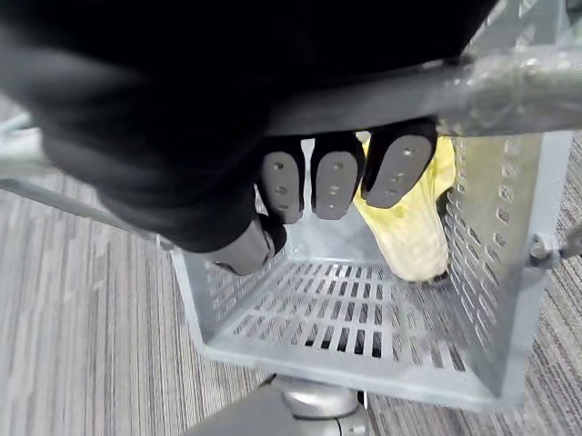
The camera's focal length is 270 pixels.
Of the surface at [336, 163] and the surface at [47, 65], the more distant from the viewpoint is the surface at [336, 163].
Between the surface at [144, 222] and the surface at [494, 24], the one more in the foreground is the surface at [144, 222].
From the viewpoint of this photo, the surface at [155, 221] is 2.8 inches away.
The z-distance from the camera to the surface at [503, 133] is 2.9 inches.
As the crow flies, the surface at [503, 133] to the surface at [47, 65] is 4.0 inches.
